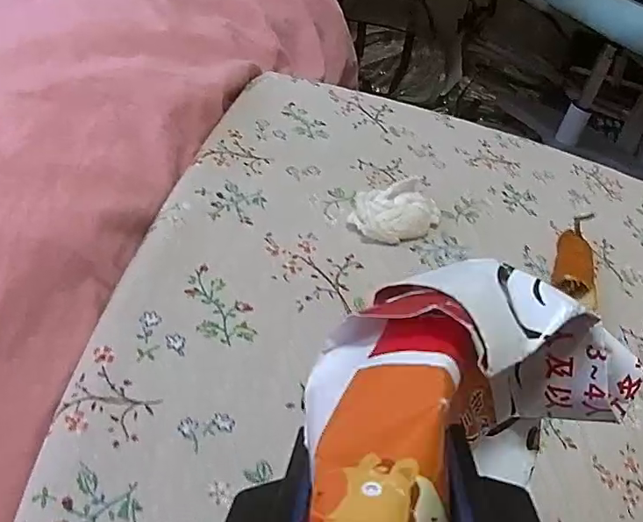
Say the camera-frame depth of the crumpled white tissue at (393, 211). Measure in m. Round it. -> 0.32 m
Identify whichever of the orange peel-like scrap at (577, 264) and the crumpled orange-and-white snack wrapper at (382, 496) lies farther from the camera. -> the orange peel-like scrap
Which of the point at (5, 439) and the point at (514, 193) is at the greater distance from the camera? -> the point at (514, 193)
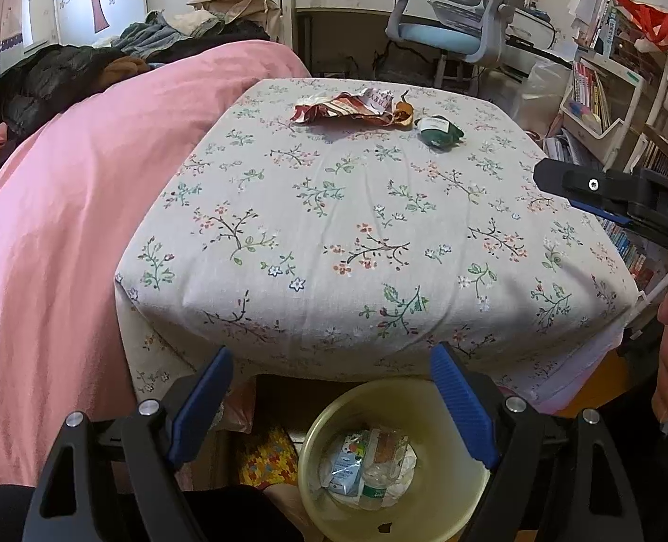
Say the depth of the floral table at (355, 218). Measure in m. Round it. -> 0.22 m
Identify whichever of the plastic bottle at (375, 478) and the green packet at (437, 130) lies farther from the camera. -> the plastic bottle
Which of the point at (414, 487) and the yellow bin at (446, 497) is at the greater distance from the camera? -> the point at (414, 487)
